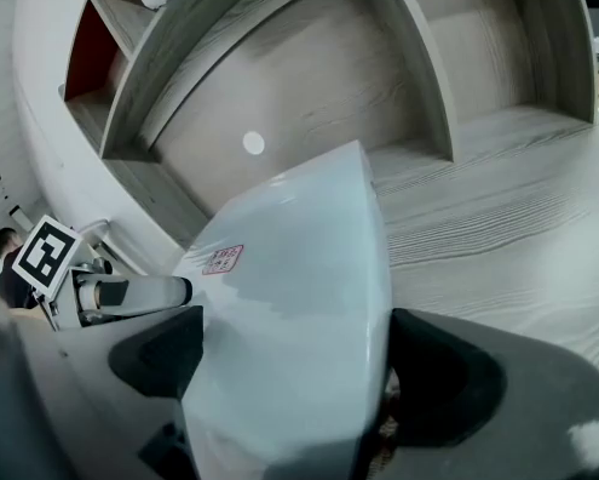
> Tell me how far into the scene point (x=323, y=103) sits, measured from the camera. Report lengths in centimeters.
Estimated at 25.5 centimeters.
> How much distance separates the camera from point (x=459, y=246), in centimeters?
About 11.4 centimeters.
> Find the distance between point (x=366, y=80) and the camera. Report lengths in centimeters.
Looks like 21.2 centimeters.
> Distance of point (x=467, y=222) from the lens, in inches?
4.7 inches or so.
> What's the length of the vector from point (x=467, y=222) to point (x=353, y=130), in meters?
About 0.241 meters.
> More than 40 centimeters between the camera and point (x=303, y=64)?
no
